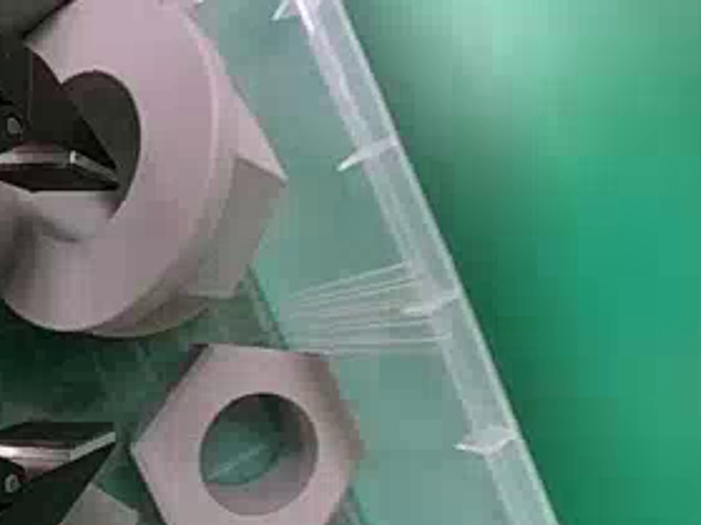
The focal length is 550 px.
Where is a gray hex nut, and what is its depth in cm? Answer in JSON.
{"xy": [257, 521], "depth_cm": 21.9}
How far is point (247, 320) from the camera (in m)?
0.275
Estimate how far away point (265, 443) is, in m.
0.277
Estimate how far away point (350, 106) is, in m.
0.155
